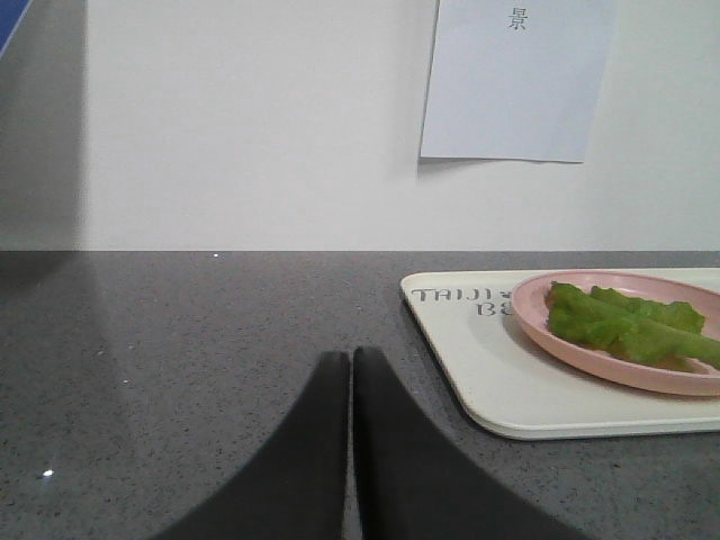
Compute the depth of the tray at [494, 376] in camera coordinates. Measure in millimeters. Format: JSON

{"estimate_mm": 395}

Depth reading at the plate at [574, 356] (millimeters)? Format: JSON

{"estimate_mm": 389}

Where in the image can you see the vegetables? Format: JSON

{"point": [624, 323]}

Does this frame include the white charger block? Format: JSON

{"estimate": false}

